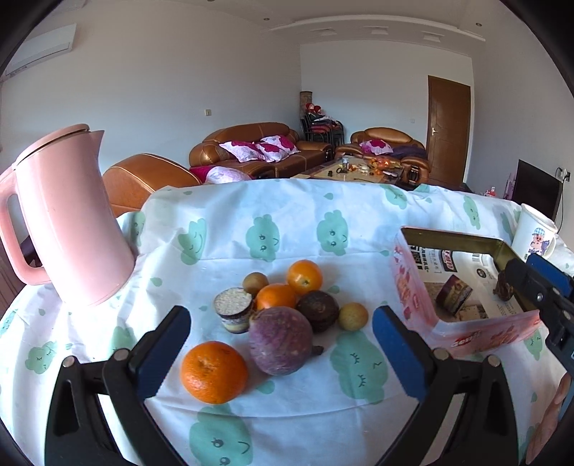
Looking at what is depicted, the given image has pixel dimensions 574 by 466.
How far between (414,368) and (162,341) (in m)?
0.097

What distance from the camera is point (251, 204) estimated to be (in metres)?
0.301

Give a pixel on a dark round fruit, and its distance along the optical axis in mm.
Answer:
(317, 310), 175 mm

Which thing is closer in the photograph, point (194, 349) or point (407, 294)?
point (194, 349)

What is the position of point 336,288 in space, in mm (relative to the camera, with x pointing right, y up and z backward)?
(59, -45, -222)

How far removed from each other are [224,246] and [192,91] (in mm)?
2723

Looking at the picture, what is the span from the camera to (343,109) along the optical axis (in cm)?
363.6

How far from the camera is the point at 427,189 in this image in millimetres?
330

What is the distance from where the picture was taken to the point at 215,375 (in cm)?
11.5

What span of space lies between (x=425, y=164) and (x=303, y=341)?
351.3cm

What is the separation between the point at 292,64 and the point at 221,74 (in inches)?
78.43

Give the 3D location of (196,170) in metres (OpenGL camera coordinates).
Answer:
(-0.548, 0.490, -1.297)

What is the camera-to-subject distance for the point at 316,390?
133 mm

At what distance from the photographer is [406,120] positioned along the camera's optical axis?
3127mm

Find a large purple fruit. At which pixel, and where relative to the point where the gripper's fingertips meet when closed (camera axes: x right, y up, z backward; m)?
(281, 336), offset (0.000, -0.021, 0.003)

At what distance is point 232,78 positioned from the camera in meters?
2.390

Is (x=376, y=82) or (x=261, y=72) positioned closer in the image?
(x=261, y=72)

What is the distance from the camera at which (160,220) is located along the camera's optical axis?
0.915 feet

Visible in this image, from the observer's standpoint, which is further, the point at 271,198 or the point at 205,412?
the point at 271,198

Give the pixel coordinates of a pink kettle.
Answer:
[67, 218]
